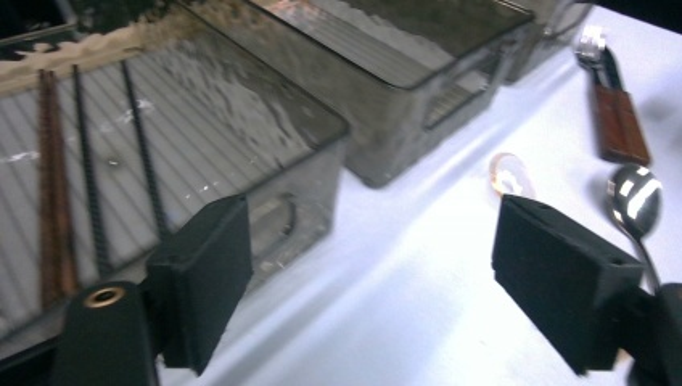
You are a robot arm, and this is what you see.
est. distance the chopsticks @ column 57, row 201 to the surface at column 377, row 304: 19.0 cm
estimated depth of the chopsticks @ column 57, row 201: 19.9 cm
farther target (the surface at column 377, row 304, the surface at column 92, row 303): the surface at column 377, row 304
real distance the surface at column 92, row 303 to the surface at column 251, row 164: 17.2 cm
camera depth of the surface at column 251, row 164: 22.8 cm
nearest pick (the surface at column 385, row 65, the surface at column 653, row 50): the surface at column 385, row 65
